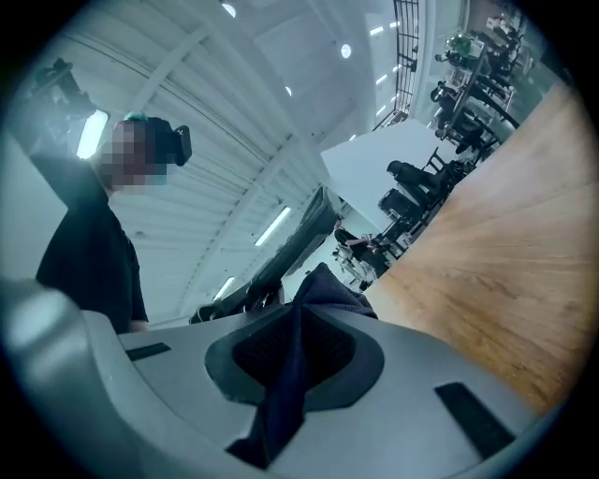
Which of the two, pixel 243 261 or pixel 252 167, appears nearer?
pixel 252 167

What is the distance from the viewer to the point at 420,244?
0.555 metres

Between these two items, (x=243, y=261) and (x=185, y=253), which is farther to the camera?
(x=243, y=261)

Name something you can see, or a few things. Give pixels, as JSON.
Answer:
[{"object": "cloth", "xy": [285, 384]}]

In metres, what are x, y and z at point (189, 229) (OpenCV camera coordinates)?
(-1.805, -0.104, 1.974)

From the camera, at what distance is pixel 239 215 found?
7.594ft

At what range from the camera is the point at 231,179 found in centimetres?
193.5

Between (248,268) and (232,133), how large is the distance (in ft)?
12.444

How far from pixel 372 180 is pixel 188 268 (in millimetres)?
4613

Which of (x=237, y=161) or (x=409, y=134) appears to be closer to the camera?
(x=237, y=161)

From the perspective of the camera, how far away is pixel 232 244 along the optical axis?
3.041 metres

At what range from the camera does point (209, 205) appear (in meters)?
1.967

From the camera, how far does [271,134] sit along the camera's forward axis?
180.3 centimetres

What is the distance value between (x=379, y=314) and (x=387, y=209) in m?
2.954

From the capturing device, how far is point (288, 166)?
2.530m

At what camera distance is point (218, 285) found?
12.105 ft

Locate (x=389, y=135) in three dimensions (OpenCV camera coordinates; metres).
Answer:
(2.655, -2.970, 3.202)

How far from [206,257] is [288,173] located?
7.895 feet
